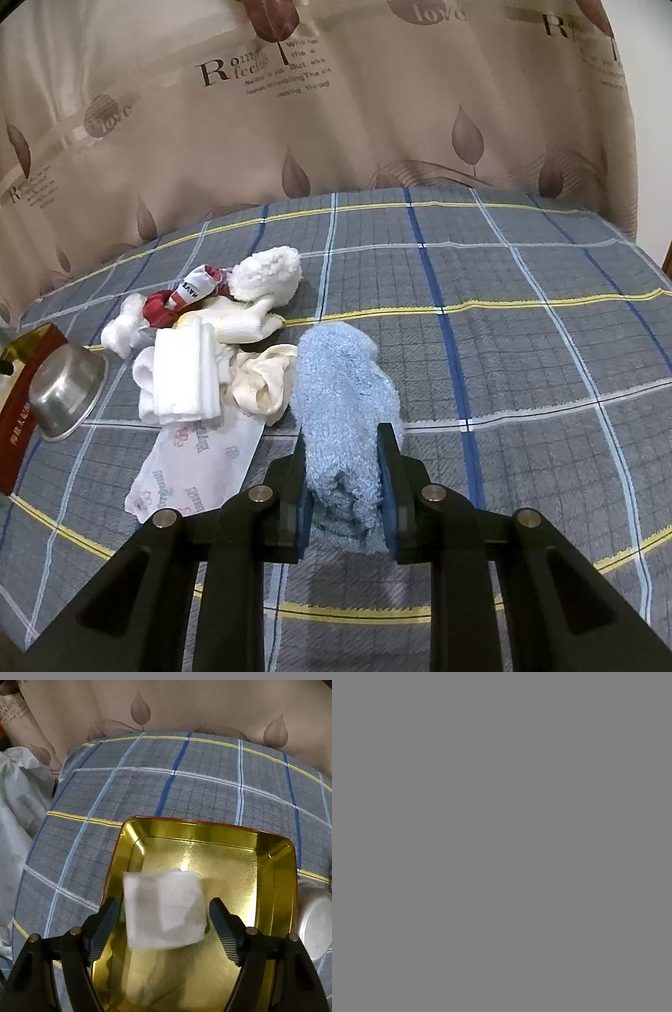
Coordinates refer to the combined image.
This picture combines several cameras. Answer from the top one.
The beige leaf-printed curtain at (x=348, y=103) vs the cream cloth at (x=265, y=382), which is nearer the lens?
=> The cream cloth
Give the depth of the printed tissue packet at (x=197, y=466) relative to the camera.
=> Approximately 16.9 centimeters
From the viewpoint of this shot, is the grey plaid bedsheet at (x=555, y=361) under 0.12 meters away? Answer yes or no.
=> No
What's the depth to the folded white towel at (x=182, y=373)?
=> Approximately 17.6 centimeters
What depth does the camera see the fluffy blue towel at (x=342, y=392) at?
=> Approximately 10.9 centimeters
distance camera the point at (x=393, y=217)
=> Approximately 39.1 centimeters
